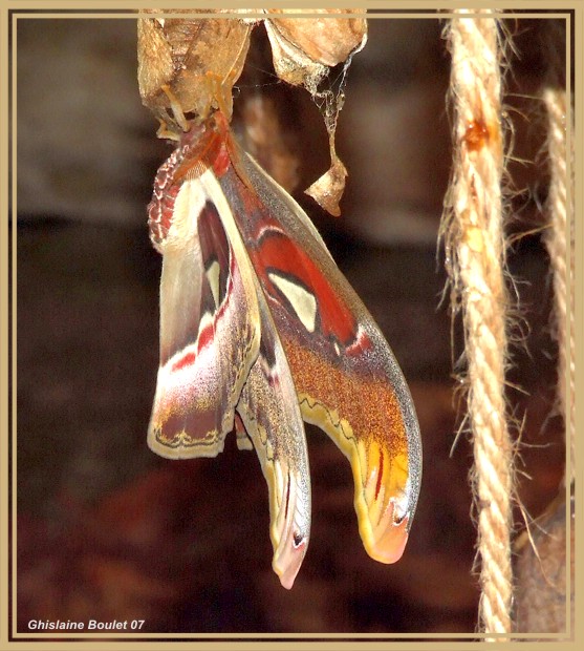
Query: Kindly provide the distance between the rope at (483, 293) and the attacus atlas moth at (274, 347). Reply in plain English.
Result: 6.8 cm or so.
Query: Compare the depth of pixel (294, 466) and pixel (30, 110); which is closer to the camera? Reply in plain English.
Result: Pixel (294, 466) is nearer the lens.
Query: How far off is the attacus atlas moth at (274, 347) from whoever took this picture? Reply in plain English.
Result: 31.0 cm.
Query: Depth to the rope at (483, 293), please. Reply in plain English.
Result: Somewhere near 33.7 cm.
